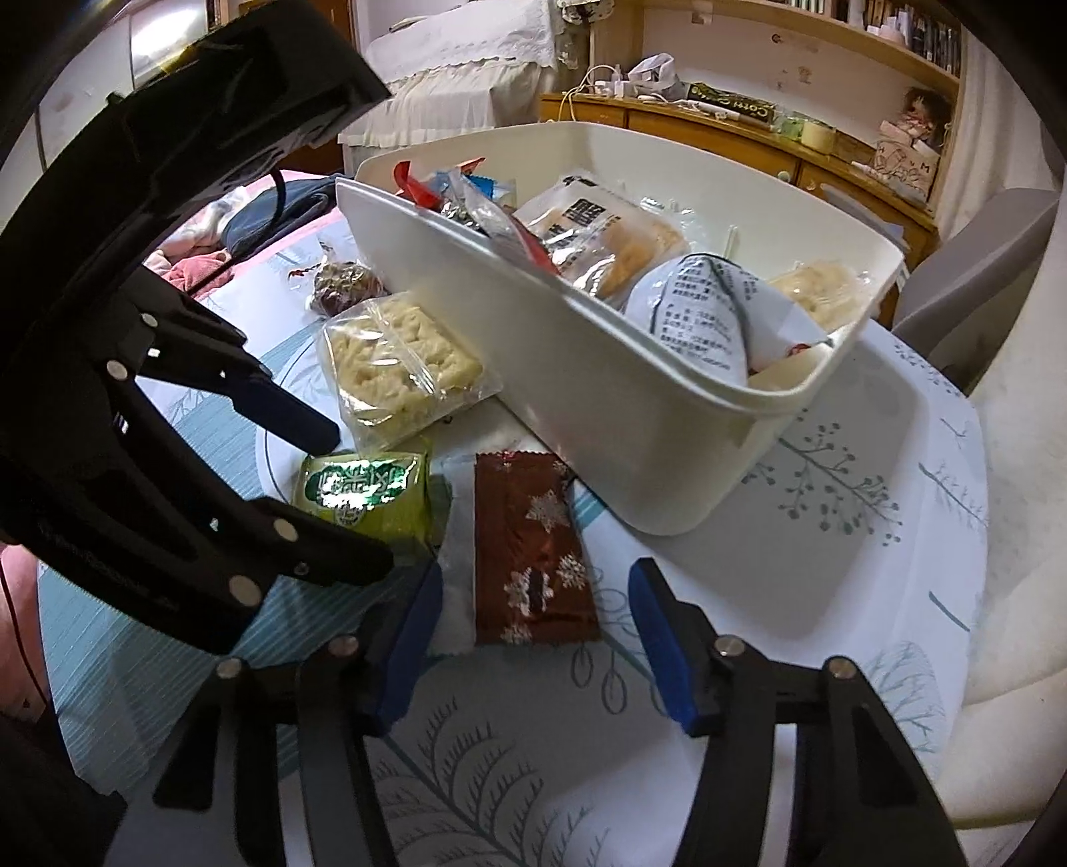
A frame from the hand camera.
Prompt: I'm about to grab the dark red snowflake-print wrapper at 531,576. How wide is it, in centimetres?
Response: 3.5 centimetres

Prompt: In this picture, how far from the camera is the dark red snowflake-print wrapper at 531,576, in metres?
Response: 0.126 metres

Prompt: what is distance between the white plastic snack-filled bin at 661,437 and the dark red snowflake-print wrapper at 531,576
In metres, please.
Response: 0.059 metres

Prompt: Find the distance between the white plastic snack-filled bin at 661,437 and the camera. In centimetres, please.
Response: 10.1 centimetres

